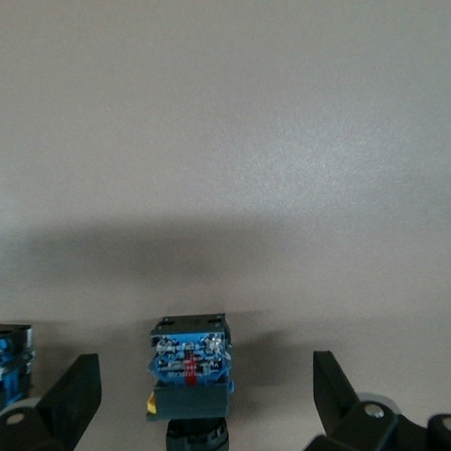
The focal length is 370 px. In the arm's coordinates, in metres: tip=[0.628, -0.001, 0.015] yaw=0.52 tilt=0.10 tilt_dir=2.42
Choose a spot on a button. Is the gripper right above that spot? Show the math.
Button: at (194, 366)
Going straight down, the gripper lands at: (206, 359)
Error right in the picture ≈ -0.005 m
Error up in the picture ≈ -0.003 m
Picture right, in the arm's axes = (cos(yaw), sin(yaw)) = (cos(0.52), sin(0.52)) = (0.868, 0.497)
Picture up, in the arm's axes = (-sin(yaw), cos(yaw)) = (-0.497, 0.868)
Move = error right × picture right + error up × picture up = -0.005 × (0.868, 0.497) + (-0.003) × (-0.497, 0.868) = (-0.003, -0.005) m
Goal = tip + move = (0.628, -0.001) + (-0.003, -0.005) = (0.625, -0.006) m
Distance to move = √((-0.003)² + (-0.005)²) = 0.006 m
Lined up (within 0.02 m)? 0.006 < 0.02, so yes
